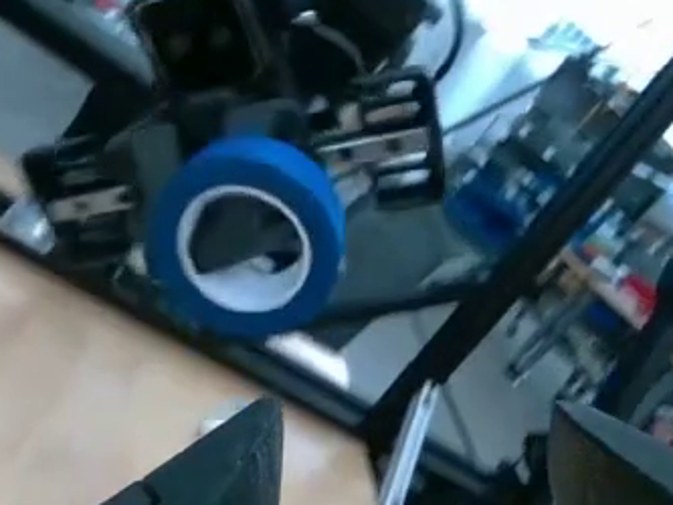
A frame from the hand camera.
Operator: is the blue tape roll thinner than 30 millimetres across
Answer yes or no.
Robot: no
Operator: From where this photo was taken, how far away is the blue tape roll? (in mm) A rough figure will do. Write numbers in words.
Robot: two hundred thirteen millimetres
